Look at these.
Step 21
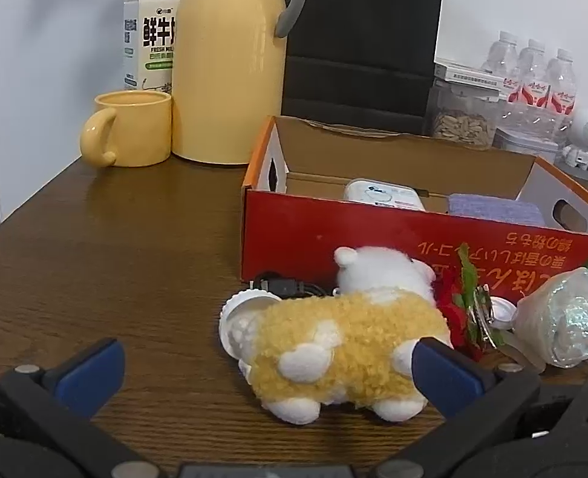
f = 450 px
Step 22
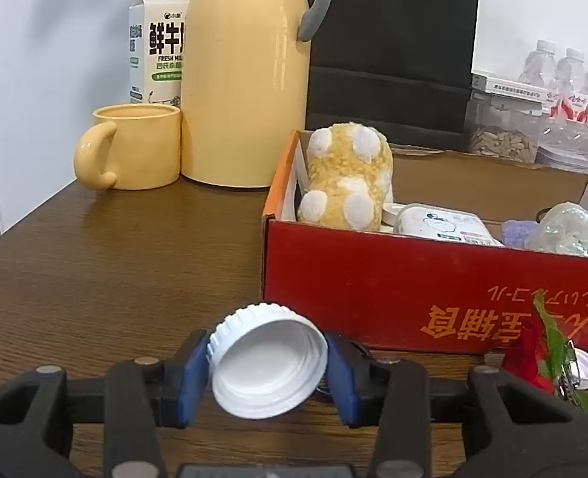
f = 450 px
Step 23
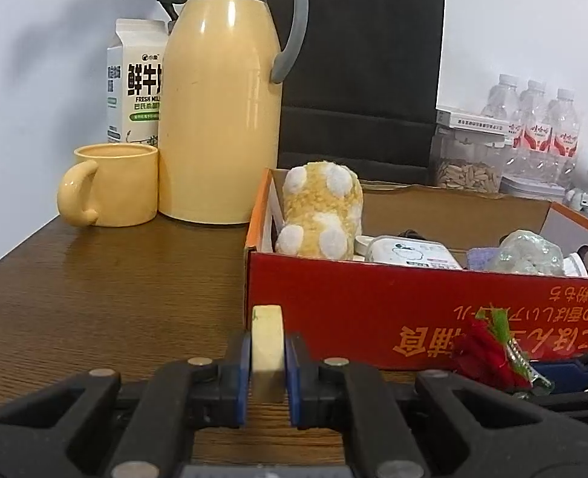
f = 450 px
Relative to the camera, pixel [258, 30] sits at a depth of 442 mm.
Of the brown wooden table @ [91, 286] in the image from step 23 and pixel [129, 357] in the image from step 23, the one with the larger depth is the brown wooden table @ [91, 286] in the image from step 23.
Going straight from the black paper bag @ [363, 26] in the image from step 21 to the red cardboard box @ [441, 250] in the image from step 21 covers 435 mm.
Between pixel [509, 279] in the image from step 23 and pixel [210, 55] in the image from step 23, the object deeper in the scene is pixel [210, 55] in the image from step 23.
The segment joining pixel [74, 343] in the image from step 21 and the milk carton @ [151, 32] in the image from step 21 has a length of 446 mm.
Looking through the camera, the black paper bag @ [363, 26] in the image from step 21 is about 597 mm away.
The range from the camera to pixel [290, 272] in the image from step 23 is 234 mm.
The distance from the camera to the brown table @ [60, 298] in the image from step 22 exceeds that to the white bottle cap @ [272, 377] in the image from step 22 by 108 mm.
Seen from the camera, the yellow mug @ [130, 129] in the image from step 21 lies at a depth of 480 mm.
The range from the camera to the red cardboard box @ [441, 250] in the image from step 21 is 294 mm.
